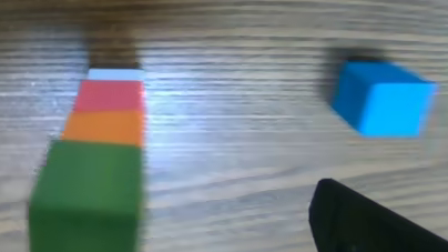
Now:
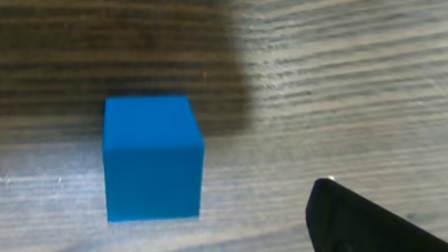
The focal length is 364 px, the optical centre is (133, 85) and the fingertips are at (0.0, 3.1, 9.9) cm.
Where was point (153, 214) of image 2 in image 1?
[393, 131]
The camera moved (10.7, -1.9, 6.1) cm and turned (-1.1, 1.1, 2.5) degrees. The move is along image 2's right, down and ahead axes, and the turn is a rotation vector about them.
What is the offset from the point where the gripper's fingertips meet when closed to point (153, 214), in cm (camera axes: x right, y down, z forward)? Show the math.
In image 1: (393, 131)
Lens distortion: small
Without the rotation = (393, 131) rotated by (1.1, -1.1, -2.5) degrees = (384, 112)
Parallax in x = 384 - 153 = 231 px
Pixels from centre = 384 - 133 = 251 px
Depth = (focal length · move right - pixels from centre · move ahead) / parallax = (364 · 10.7 - 251 · 6.1) / 231 = (3894.8 - 1531.1) / 231 = 2363.7 / 231 = 10.2 cm
Right of the camera = (x - centre x) · depth / focal length = (153 - 133) · 10.2 / 364 = 0.6 cm
Down from the camera = (y - centre y) · depth / focal length = (214 - 85) · 10.2 / 364 = 3.6 cm
From the fingertips = (right, down, depth) - fingertips = (0.6, 3.6, 10.2) - (0.0, 3.1, 9.9) = (0.6, 0.5, 0.3) cm
Between the fingers? yes
